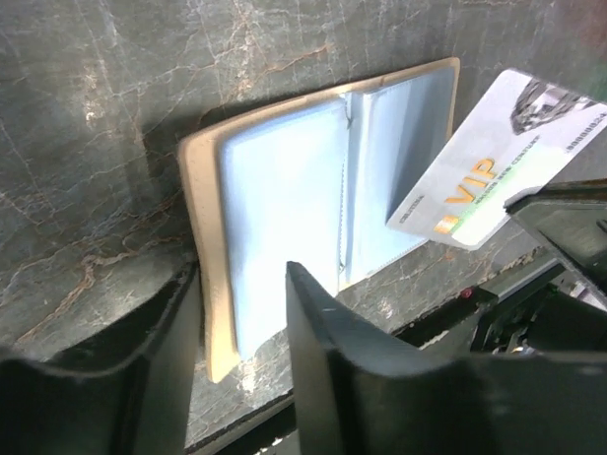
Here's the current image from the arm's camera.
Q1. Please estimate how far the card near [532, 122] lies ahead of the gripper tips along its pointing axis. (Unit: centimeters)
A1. 5.5 cm along the approach axis.

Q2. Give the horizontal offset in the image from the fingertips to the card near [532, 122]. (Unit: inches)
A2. Close to 4.5 in right.

